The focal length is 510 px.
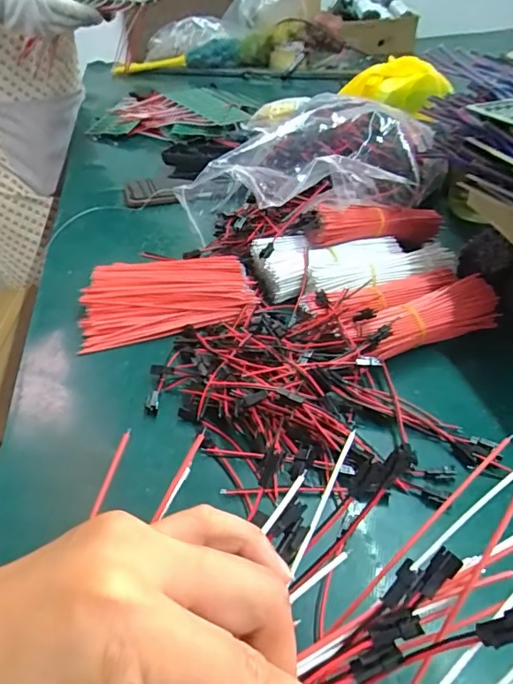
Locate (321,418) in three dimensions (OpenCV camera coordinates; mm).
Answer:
(42, 49, 330)

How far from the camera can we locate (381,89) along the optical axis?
738 mm

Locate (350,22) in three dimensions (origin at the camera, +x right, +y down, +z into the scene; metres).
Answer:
(0.195, -0.663, 1.063)

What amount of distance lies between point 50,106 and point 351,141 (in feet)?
1.919

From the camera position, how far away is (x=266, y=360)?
376mm

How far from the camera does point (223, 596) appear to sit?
0.144 metres

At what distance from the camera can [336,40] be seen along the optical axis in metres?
1.083

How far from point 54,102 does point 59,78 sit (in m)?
0.044

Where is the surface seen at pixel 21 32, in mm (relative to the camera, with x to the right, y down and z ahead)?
(-351, -463, 767)

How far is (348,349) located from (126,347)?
0.599 feet

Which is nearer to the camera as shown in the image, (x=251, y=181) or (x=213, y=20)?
(x=251, y=181)

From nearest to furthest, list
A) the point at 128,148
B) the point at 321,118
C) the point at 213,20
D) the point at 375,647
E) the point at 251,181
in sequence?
the point at 375,647 → the point at 251,181 → the point at 321,118 → the point at 128,148 → the point at 213,20

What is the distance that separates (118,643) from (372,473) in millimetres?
131

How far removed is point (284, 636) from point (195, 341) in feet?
0.953

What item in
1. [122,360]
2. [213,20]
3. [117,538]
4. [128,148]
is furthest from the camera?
[213,20]

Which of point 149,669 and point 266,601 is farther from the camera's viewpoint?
point 266,601

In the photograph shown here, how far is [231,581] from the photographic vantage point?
146 millimetres

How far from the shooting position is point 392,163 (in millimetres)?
534

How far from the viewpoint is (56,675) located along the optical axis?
114mm

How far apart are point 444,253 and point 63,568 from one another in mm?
434

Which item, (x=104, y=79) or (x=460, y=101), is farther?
(x=104, y=79)

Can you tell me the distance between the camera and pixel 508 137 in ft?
1.225

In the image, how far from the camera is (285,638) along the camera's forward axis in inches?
5.77
